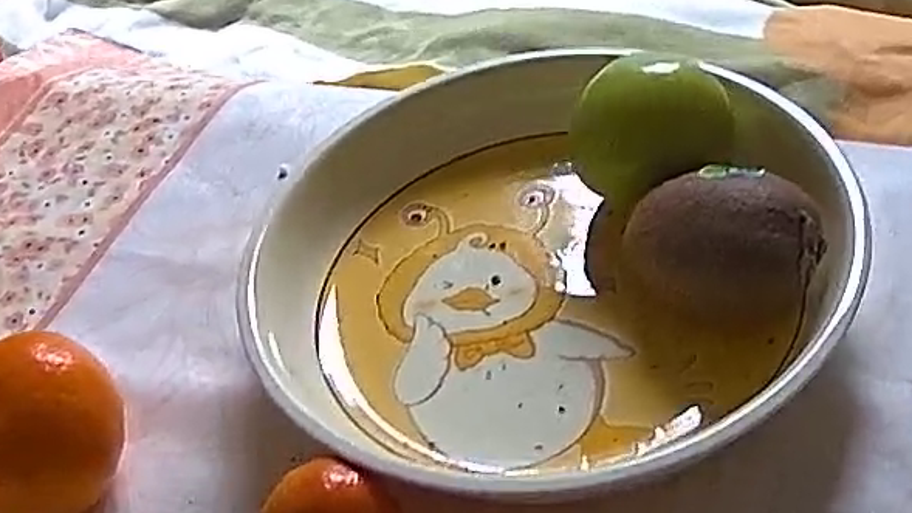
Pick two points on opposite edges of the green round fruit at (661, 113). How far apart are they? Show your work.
Physical size ≈ 5.6 cm
Opposite edges: (571, 156), (721, 86)
Size in the image = sqrt((721 - 571)^2 + (156 - 86)^2) = 166 px
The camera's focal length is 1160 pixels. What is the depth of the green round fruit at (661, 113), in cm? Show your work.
Depth = focal length * physical size / size in the image = 1160 * 5.6 / 166 = 39.1 cm
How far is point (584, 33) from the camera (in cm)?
80.1
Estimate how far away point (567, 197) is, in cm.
41.6
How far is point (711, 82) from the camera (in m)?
0.385
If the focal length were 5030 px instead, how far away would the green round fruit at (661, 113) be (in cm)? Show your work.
Depth = focal length * physical size / size in the image = 5030 * 5.6 / 166 = 169.7 cm
